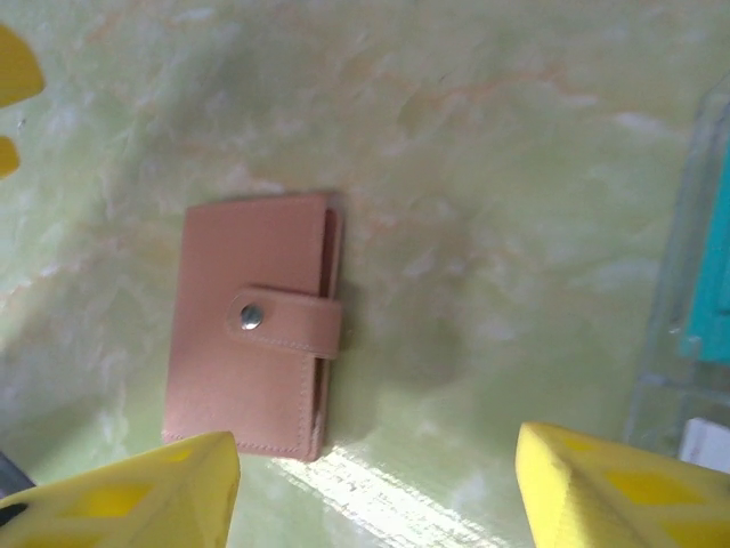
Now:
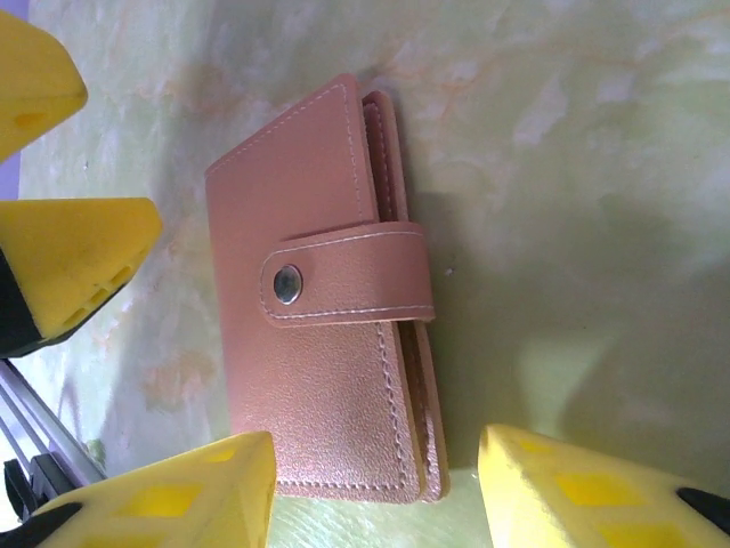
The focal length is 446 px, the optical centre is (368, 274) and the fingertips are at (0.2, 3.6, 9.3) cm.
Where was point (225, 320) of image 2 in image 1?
[180, 321]
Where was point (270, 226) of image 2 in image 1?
[242, 272]
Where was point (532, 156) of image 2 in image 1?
[409, 284]
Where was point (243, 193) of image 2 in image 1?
[222, 239]
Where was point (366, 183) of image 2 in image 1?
[317, 270]
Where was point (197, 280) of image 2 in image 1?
[143, 276]
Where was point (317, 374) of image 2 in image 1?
[254, 376]
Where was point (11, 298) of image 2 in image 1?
out of view
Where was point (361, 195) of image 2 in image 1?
[312, 276]
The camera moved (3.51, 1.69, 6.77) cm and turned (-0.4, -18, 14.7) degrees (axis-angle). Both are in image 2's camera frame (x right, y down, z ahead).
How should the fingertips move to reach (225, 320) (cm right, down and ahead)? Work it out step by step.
In image 1: (180, 321)
Lens distortion: small
Corrected for the turn = (180, 321) rotated by (0.4, 18, -14.7) degrees = (345, 340)
Parallax in x = 345 - 225 = 120 px
Pixels from centre = 345 - 368 = -23 px
Depth = (focal length × move right - pixels from centre × move ahead) / parallax = (446 × 3.51 - (-23) × 6.77) / 120 = (1565.46 - (-155.71)) / 120 = 1721.17 / 120 = 14.3 cm
Right of the camera = (x - centre x) × depth / focal length = (225 - 368) × 14.3 / 446 = -4.6 cm
Down from the camera = (y - centre y) × depth / focal length = (320 - 274) × 14.3 / 446 = 1.5 cm
From the fingertips = (right, down, depth) - fingertips = (-4.6, 1.5, 14.3) - (0.2, 3.6, 9.3) = (-4.8, -2.1, 5.0) cm
Between the fingers? no
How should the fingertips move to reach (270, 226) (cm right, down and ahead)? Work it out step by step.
In image 1: (242, 272)
Lens distortion: small
Corrected for the turn = (242, 272) rotated by (0.4, 18, -14.7) degrees = (387, 282)
Parallax in x = 387 - 270 = 117 px
Pixels from centre = 387 - 368 = 19 px
Depth = (focal length × move right - pixels from centre × move ahead) / parallax = (446 × 3.51 - 19 × 6.77) / 117 = (1565.46 - 128.63) / 117 = 1436.83 / 117 = 12.3 cm
Right of the camera = (x - centre x) × depth / focal length = (270 - 368) × 12.3 / 446 = -2.7 cm
Down from the camera = (y - centre y) × depth / focal length = (226 - 274) × 12.3 / 446 = -1.3 cm
From the fingertips = (right, down, depth) - fingertips = (-2.7, -1.3, 12.3) - (0.2, 3.6, 9.3) = (-2.9, -4.9, 3.0) cm
Between the fingers? no
